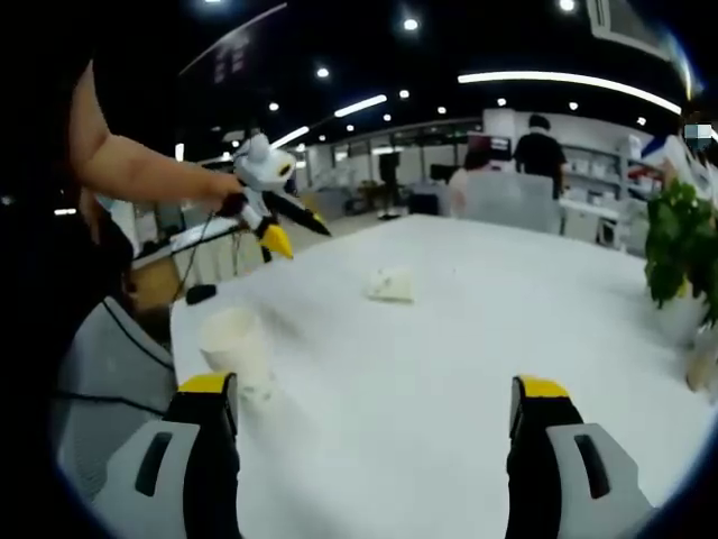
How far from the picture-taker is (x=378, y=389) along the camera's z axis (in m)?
0.258

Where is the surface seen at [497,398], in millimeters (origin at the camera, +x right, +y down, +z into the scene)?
(144, 142, 216)

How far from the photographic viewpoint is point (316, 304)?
1.501 ft

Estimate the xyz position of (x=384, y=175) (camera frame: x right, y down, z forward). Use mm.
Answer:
(293, -2134, 4917)

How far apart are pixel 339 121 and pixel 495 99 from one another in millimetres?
3836

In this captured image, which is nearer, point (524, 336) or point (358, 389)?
point (358, 389)

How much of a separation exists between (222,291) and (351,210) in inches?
215.95

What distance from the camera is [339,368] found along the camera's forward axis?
11.56 inches

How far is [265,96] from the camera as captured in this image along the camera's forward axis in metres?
2.977

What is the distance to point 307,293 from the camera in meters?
0.504

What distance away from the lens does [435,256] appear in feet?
2.133

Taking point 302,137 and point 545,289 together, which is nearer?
point 545,289

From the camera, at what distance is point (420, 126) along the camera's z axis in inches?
196.81

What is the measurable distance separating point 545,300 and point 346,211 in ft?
18.463

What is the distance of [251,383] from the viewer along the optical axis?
0.204 metres

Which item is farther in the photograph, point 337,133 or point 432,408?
point 337,133

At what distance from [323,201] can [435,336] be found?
544.7 centimetres
